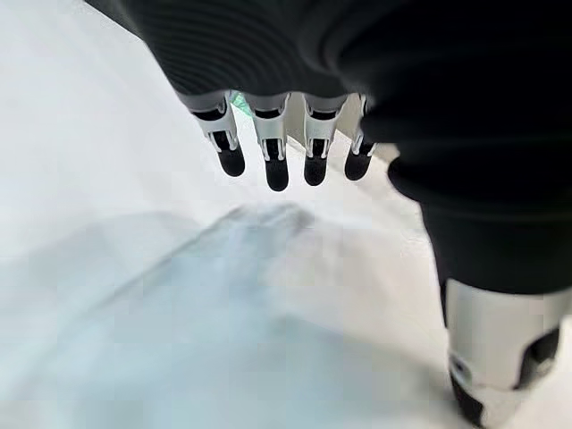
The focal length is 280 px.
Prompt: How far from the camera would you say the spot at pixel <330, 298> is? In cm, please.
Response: 18.5

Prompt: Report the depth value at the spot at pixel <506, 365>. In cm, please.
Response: 8.0

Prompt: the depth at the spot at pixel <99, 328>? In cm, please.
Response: 13.5

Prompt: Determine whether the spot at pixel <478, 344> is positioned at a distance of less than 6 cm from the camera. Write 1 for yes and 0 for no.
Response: 0

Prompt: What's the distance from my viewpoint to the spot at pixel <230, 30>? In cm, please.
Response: 6.6

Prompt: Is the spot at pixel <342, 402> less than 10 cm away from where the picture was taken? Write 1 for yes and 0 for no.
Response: 0

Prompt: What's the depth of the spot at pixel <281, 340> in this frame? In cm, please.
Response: 15.2

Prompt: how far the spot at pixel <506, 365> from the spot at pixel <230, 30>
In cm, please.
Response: 11.5

